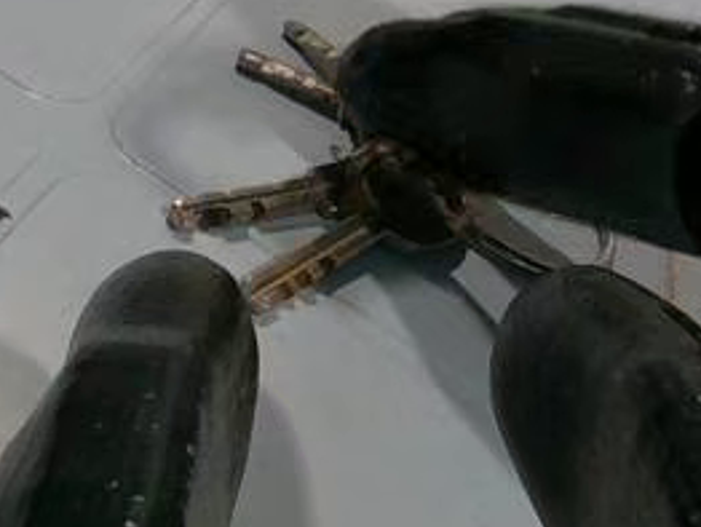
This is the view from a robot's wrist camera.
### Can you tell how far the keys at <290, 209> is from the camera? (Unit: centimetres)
17.7 centimetres

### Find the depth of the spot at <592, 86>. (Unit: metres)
0.160 metres

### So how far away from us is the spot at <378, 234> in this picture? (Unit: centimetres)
18.1 centimetres

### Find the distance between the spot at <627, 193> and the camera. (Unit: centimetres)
16.1 centimetres

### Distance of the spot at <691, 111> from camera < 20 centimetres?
Yes

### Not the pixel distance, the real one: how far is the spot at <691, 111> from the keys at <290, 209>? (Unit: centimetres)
6.4 centimetres

